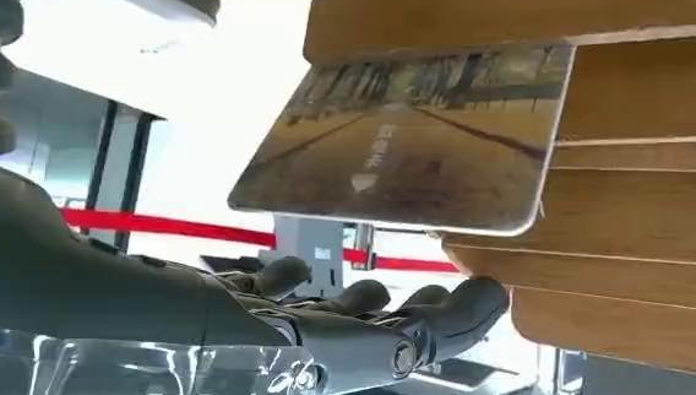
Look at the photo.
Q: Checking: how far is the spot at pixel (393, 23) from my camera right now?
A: about 4.1 inches
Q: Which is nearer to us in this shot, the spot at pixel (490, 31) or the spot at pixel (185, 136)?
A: the spot at pixel (490, 31)
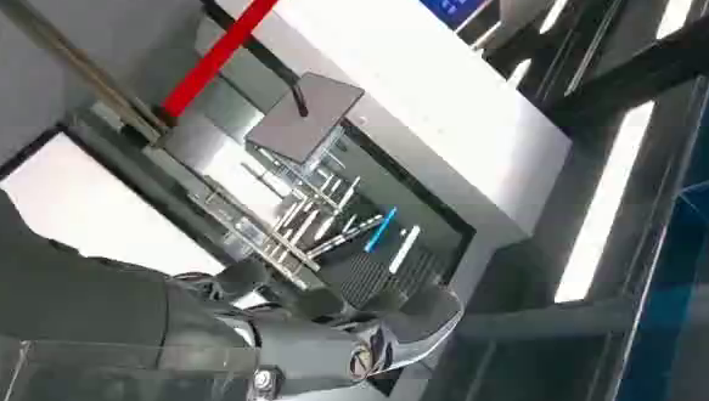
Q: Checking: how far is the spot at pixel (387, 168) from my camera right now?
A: about 150.6 inches
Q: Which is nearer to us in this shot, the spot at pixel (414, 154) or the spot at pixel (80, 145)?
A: the spot at pixel (80, 145)
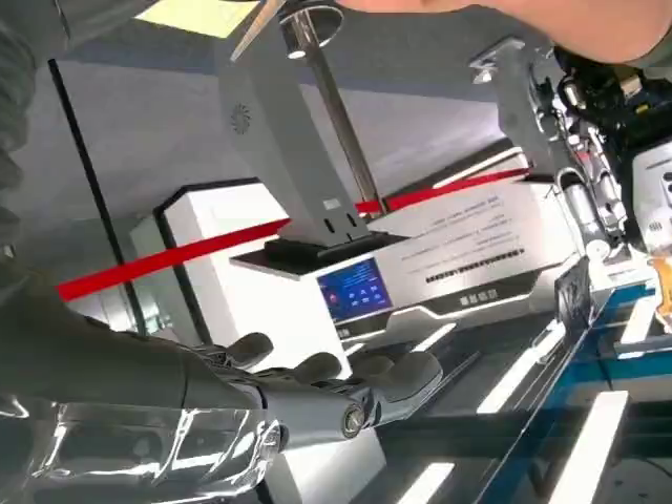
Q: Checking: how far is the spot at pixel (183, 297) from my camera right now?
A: about 144.1 inches
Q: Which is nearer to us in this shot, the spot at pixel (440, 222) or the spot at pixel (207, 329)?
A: the spot at pixel (207, 329)
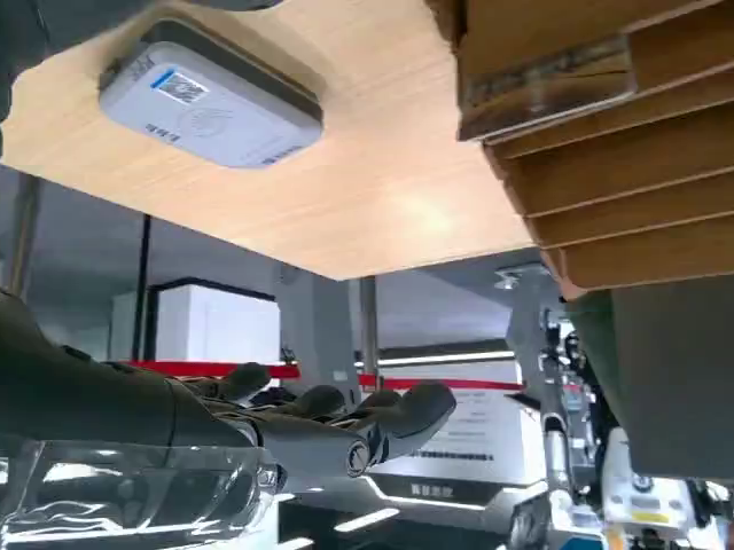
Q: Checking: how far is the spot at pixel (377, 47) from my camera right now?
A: about 12.0 inches
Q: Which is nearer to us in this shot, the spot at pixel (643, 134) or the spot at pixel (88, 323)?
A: the spot at pixel (643, 134)
